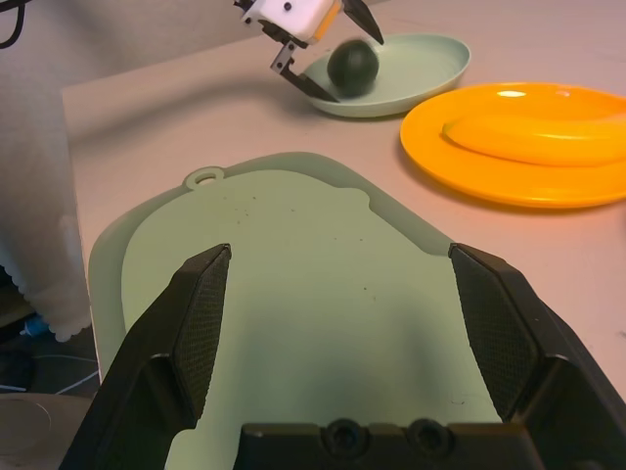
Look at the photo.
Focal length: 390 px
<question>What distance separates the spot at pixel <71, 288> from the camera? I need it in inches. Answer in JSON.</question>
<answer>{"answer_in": 45.6}</answer>
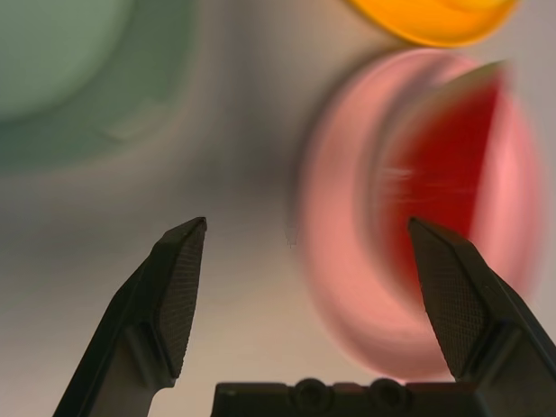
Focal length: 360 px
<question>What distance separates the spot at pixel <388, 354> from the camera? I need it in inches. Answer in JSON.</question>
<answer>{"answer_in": 8.8}</answer>
